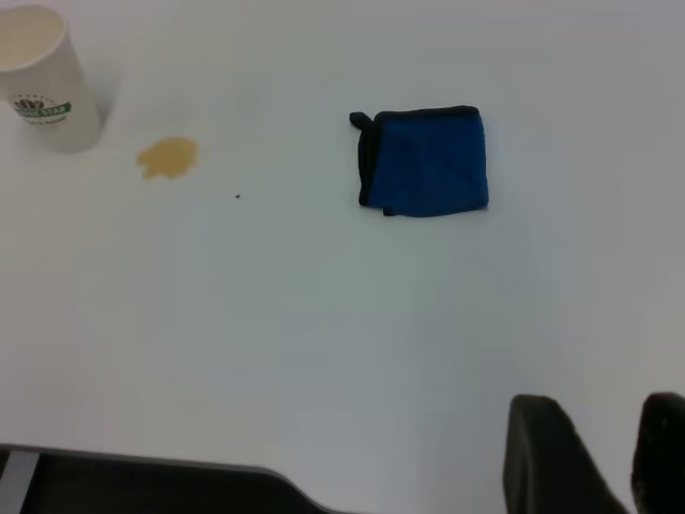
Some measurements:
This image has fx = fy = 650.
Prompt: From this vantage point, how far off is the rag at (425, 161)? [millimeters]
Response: 587

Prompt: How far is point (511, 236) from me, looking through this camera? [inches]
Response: 21.9

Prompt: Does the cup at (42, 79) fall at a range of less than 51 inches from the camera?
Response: yes

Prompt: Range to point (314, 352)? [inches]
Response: 20.4

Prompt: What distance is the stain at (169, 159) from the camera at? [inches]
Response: 24.5

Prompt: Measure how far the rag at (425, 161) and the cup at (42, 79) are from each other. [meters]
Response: 0.332

